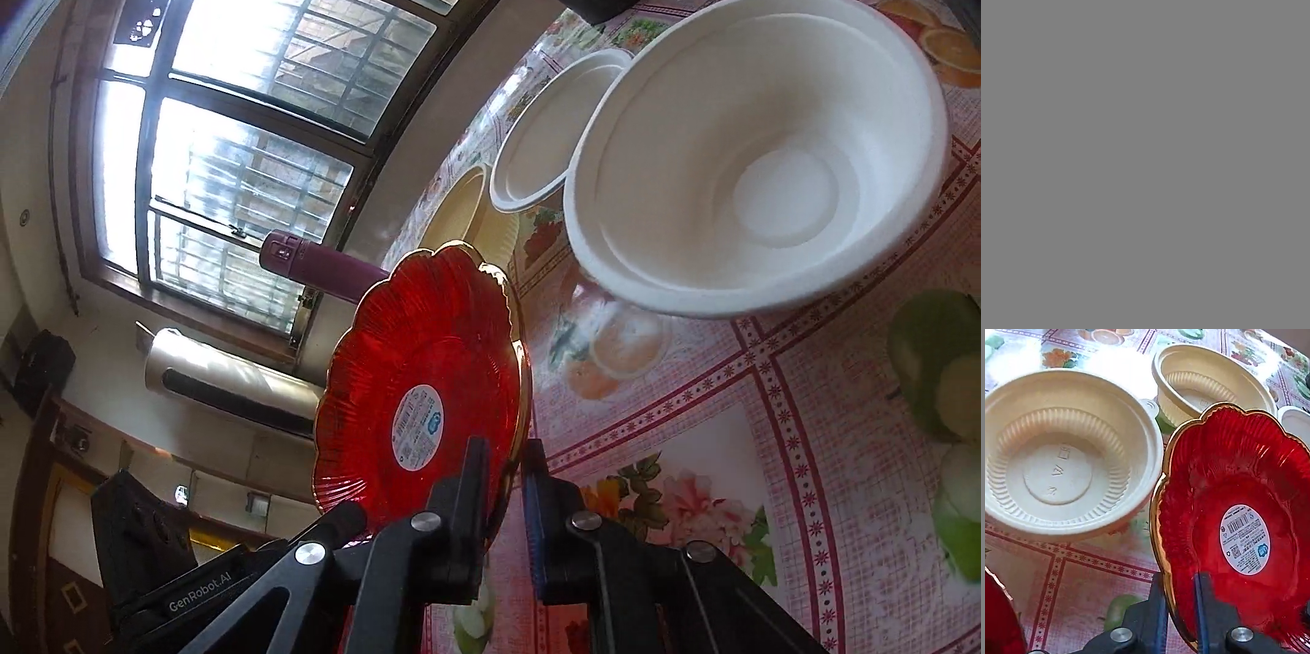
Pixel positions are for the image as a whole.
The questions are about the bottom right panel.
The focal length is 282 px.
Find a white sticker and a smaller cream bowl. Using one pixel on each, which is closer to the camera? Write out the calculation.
White sticker: pixel (1245, 538), depth ≈ 17.5 cm
Smaller cream bowl: pixel (1212, 384), depth ≈ 32.4 cm
Comparison: 17.5 < 32.4
Closer: white sticker
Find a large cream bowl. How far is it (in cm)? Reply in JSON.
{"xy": [1059, 452], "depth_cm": 21.3}
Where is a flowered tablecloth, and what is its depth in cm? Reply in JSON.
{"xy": [1085, 578], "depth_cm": 17.9}
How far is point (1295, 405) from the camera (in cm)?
43.2
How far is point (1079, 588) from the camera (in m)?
0.174
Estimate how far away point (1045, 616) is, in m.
0.156
